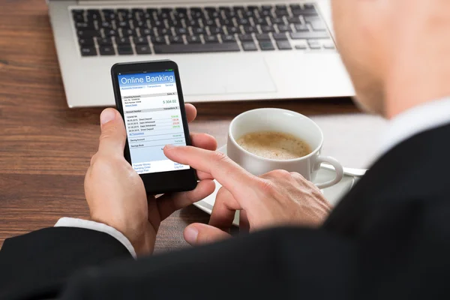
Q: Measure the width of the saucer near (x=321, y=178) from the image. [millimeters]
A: Something like 153 mm.
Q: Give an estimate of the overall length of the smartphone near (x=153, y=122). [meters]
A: around 0.117 m
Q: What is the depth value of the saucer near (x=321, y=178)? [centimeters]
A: Its depth is about 89.6 cm.
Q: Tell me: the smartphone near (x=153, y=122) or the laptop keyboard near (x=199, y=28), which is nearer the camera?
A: That would be the smartphone.
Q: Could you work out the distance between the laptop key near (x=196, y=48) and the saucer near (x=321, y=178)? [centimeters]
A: Roughly 22.9 cm in a straight line.
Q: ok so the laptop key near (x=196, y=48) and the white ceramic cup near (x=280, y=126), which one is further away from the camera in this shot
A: It's the laptop key.
